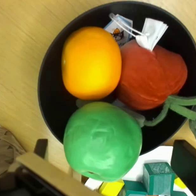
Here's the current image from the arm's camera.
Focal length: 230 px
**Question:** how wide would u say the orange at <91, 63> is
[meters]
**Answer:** 0.06

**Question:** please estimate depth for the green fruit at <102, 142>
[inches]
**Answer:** 8

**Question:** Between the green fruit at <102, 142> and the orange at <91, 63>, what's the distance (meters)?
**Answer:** 0.07

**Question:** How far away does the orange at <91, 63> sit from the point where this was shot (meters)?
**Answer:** 0.22

